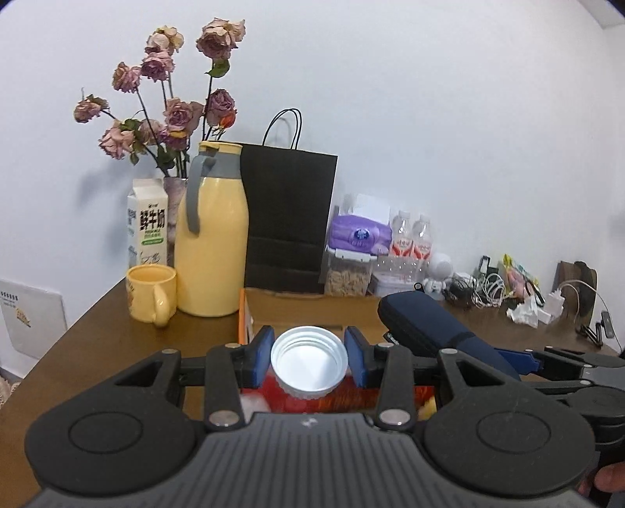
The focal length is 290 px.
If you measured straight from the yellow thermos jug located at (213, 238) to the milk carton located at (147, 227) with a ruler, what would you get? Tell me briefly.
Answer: Approximately 17.6 centimetres.
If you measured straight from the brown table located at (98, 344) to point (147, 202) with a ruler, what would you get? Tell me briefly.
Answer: Approximately 29.3 centimetres.
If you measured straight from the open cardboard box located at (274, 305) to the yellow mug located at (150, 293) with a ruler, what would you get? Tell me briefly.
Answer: Approximately 21.4 centimetres.
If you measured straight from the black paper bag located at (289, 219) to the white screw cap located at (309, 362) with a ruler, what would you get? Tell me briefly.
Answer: Approximately 52.1 centimetres.
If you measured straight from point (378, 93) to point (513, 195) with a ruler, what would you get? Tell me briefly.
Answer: Approximately 56.9 centimetres.
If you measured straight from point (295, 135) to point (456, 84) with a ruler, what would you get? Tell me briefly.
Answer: Approximately 51.9 centimetres.
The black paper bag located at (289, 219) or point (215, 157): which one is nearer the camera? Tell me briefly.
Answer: Point (215, 157).
